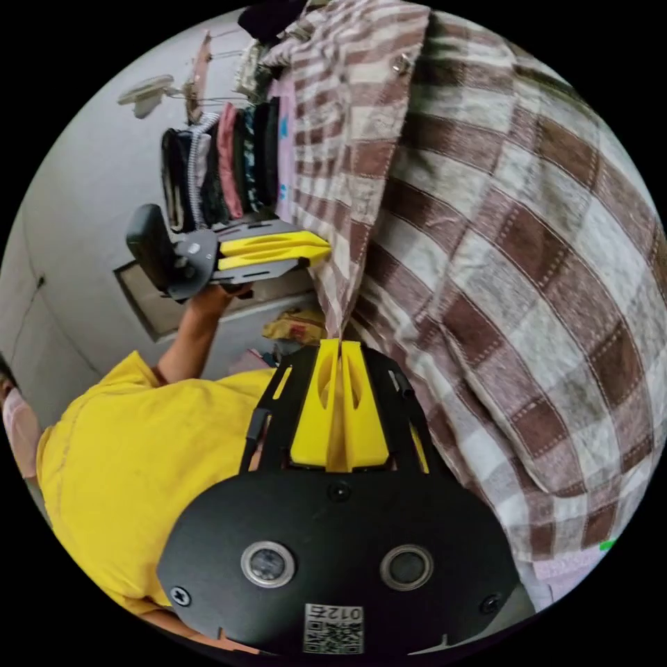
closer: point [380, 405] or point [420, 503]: point [420, 503]
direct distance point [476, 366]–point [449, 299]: 43 millimeters
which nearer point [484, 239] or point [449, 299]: point [484, 239]
